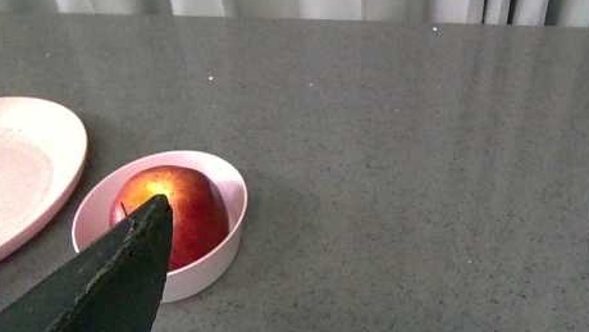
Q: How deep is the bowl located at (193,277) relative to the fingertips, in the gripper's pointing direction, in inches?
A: Approx. 6.2 inches
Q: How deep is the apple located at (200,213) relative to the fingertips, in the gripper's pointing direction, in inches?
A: Approx. 7.2 inches
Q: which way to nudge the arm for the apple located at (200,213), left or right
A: Left
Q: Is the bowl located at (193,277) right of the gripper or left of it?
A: Left
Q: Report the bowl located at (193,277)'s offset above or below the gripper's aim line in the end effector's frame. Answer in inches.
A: Down 8.1 inches
